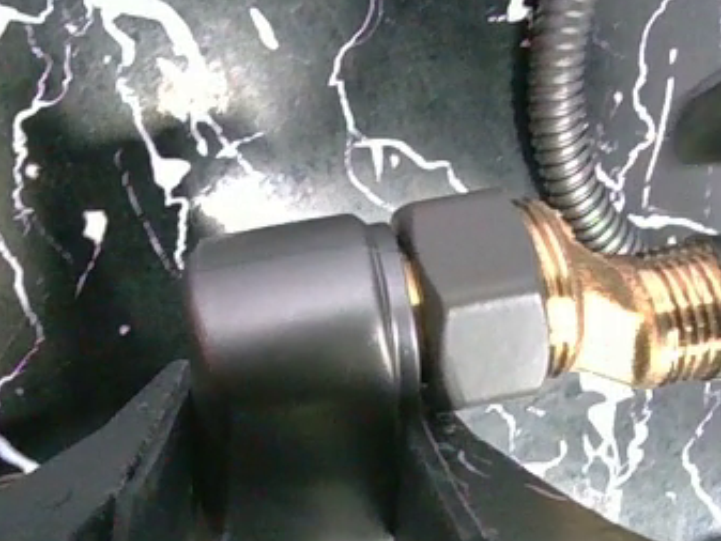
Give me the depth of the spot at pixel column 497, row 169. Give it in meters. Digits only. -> 0.224
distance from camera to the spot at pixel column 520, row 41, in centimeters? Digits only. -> 21.8
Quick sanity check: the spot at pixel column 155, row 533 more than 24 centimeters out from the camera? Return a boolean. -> False
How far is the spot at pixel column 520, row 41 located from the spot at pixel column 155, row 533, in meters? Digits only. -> 0.164
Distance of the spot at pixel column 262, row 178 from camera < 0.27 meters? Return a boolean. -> True
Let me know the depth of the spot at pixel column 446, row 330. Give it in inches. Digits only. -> 4.1
